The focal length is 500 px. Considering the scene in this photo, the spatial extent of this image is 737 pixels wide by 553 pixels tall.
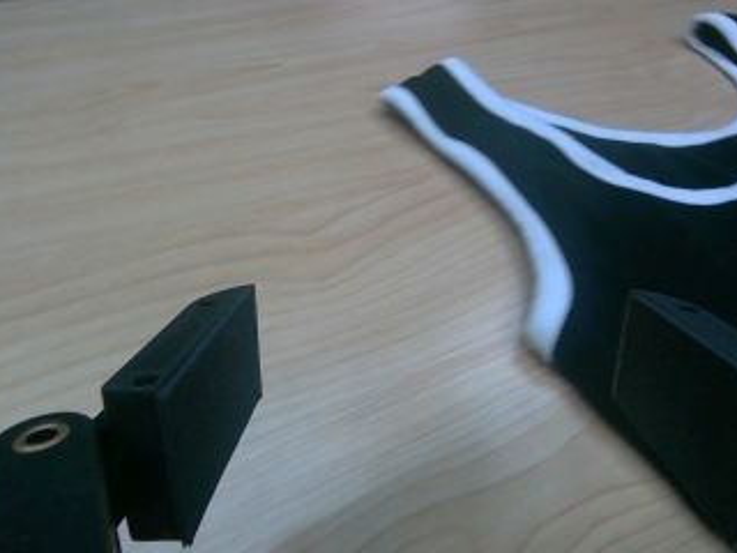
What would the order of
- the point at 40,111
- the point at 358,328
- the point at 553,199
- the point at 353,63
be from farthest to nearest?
the point at 353,63 → the point at 40,111 → the point at 553,199 → the point at 358,328

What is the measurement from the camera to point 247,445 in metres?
0.133

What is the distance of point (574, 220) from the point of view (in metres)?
0.193

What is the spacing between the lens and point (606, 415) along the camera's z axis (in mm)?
136

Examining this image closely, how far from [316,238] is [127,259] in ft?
0.224

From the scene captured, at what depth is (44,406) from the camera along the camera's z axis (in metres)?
0.142

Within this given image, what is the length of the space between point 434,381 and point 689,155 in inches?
7.03

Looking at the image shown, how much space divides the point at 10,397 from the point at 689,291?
0.214 metres

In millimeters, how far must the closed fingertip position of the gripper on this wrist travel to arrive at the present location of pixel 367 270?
68

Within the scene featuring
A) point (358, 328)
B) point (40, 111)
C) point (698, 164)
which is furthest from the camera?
point (40, 111)

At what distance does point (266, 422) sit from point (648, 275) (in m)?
0.138

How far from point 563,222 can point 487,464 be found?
0.105 meters

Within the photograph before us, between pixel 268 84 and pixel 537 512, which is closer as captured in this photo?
pixel 537 512

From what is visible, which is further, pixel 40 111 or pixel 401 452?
pixel 40 111

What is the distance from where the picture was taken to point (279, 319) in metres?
0.163

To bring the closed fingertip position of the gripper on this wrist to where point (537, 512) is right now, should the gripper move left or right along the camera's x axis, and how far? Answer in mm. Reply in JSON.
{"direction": "right", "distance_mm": 27}

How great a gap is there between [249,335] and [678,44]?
1.237 feet

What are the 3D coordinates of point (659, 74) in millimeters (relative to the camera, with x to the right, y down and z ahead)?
(180, -125, 300)

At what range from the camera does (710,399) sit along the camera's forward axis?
0.234 feet

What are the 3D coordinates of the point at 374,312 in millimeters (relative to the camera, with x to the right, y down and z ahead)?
(2, 12, 165)

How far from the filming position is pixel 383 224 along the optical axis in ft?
0.645

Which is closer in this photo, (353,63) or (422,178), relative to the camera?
(422,178)

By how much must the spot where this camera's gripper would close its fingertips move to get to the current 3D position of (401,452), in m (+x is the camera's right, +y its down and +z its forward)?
(-0.006, 0.038, 0.017)

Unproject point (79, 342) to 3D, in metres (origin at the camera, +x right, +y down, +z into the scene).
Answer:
(-0.089, 0.020, 0.158)

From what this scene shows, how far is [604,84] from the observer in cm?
28.9

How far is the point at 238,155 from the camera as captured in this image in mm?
233

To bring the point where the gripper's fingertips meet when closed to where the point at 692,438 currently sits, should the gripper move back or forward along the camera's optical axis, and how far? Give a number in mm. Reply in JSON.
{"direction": "back", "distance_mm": 38}
